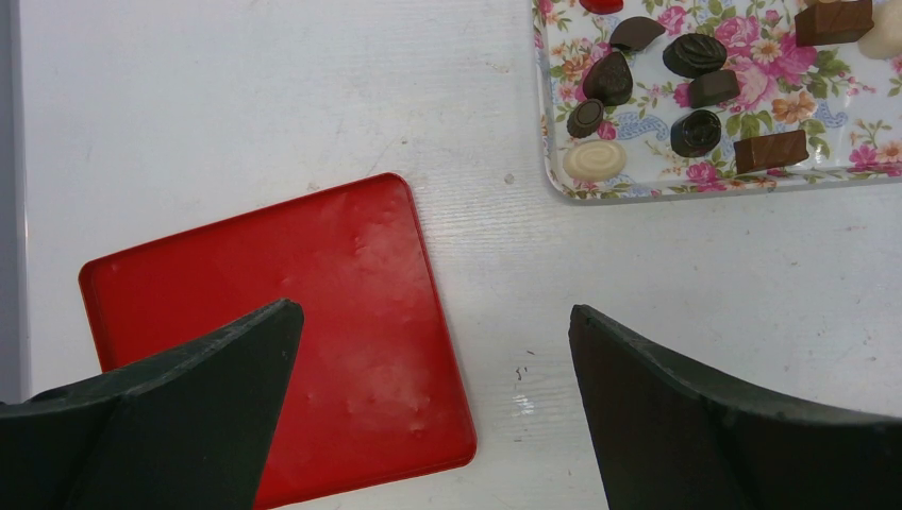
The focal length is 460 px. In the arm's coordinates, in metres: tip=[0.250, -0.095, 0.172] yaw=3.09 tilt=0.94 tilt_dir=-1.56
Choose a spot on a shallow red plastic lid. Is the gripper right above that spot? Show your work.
Shallow red plastic lid: at (323, 250)
Where the gripper would land: (464, 297)
Offset right in the image ≈ -0.097 m
Offset up in the image ≈ 0.033 m
Image right, in the arm's axes = (cos(yaw), sin(yaw)) = (cos(3.09), sin(3.09)) = (-0.999, 0.052)
Image up, in the arm's axes = (-sin(yaw), cos(yaw)) = (-0.052, -0.999)
Move = offset right × image right + offset up × image up = -0.097 × (-0.999, 0.052) + 0.033 × (-0.052, -0.999) = (0.095, -0.038) m
New position = tip + move = (0.250, -0.095) + (0.095, -0.038) = (0.345, -0.133) m
Length of the move = √(0.095² + (-0.038)²) = 0.102 m
Lined up (within 0.02 m)? 0.102 ≥ 0.02, so no
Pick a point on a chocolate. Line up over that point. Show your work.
Chocolate: at (771, 151)
Where the gripper would land: (464, 297)
Offset right in the image ≈ 0.190 m
Offset up in the image ≈ 0.091 m
Image right, in the arm's axes = (cos(yaw), sin(yaw)) = (cos(3.09), sin(3.09)) = (-0.999, 0.052)
Image up, in the arm's axes = (-sin(yaw), cos(yaw)) = (-0.052, -0.999)
Move = offset right × image right + offset up × image up = 0.190 × (-0.999, 0.052) + 0.091 × (-0.052, -0.999) = (-0.195, -0.081) m
New position = tip + move = (0.250, -0.095) + (-0.195, -0.081) = (0.055, -0.176) m
Length of the move = √((-0.195)² + (-0.081)²) = 0.211 m
Lined up before moving (within 0.02 m)? 0.211 ≥ 0.02, so no
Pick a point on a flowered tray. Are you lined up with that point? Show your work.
Flowered tray: at (821, 90)
Where the gripper would land: (464, 297)
Offset right in the image ≈ 0.227 m
Offset up in the image ≈ 0.132 m
Image right, in the arm's axes = (cos(yaw), sin(yaw)) = (cos(3.09), sin(3.09)) = (-0.999, 0.052)
Image up, in the arm's axes = (-sin(yaw), cos(yaw)) = (-0.052, -0.999)
Move = offset right × image right + offset up × image up = 0.227 × (-0.999, 0.052) + 0.132 × (-0.052, -0.999) = (-0.234, -0.120) m
New position = tip + move = (0.250, -0.095) + (-0.234, -0.120) = (0.016, -0.215) m
Length of the move = √((-0.234)² + (-0.120)²) = 0.263 m
Lined up (within 0.02 m)? 0.263 ≥ 0.02, so no
